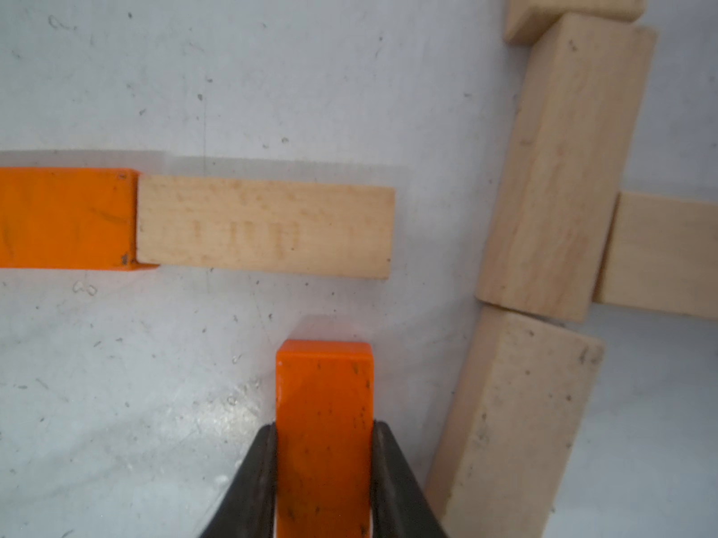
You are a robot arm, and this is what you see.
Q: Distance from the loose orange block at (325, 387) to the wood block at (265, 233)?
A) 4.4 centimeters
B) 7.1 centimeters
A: A)
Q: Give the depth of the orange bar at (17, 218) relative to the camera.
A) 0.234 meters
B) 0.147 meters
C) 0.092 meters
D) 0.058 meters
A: C)
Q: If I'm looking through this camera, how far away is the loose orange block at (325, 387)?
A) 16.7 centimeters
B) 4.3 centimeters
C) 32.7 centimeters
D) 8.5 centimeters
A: D)
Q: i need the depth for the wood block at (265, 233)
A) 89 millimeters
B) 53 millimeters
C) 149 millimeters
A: A)
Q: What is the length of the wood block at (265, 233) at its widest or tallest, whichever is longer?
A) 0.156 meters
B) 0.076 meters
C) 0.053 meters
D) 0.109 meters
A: B)
